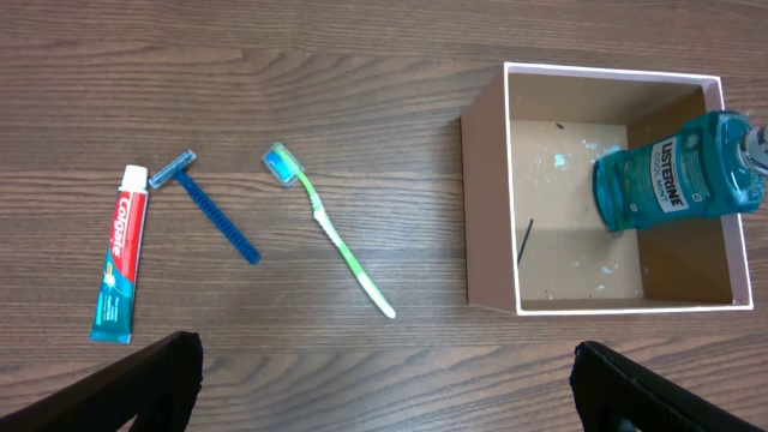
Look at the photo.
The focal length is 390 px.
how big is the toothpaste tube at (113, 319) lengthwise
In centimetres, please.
14.4 centimetres.
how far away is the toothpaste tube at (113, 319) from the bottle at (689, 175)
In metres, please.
0.463 metres.
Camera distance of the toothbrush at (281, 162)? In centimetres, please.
34.8 centimetres.
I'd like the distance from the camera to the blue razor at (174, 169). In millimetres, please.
332 millimetres.
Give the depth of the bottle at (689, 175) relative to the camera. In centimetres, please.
29.0 centimetres.
